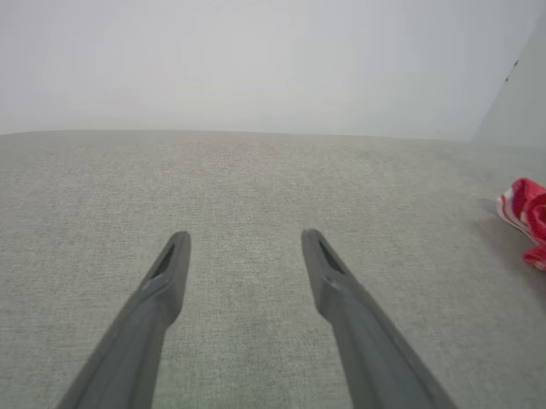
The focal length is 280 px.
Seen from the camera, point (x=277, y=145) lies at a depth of 383 millimetres.
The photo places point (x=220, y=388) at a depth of 149 millimetres.
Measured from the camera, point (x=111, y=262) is 195 millimetres away.
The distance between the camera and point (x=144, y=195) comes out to 258 millimetres.
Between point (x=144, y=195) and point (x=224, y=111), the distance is 359 millimetres.
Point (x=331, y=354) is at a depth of 171 millimetres.
